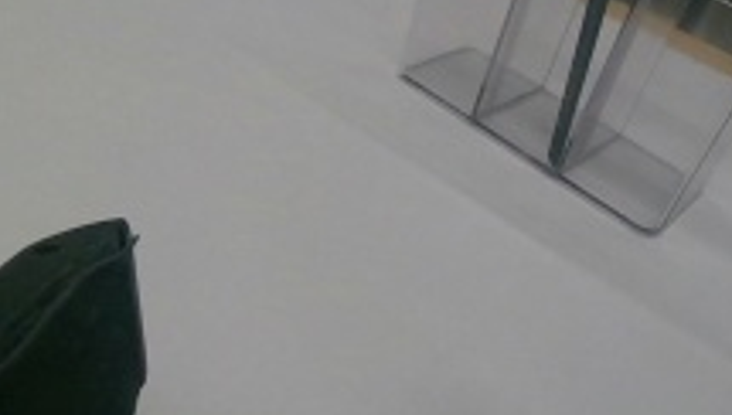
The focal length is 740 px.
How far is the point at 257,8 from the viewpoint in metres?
0.34

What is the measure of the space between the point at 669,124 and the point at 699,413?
0.314 ft

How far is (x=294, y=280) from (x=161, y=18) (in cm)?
15.4

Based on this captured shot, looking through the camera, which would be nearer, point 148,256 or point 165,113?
point 148,256

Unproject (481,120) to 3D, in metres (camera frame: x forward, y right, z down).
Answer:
(0.296, 0.047, -0.035)

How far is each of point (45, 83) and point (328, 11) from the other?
0.457 feet

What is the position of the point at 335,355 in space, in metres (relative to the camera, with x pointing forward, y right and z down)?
(0.195, -0.008, 0.039)

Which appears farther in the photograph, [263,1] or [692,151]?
[263,1]

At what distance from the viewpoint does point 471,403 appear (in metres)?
0.19

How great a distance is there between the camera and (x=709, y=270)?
0.851ft

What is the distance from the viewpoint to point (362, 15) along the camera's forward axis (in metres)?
0.36

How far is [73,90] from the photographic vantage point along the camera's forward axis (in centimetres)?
25.8

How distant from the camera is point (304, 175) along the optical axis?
0.820ft

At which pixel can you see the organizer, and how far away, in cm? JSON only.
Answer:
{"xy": [614, 15], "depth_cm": 24.1}

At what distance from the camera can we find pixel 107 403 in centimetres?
8.1

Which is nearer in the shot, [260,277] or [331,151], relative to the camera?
[260,277]

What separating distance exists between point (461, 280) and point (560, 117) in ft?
0.27

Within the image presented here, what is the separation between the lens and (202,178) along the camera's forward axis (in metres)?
0.24
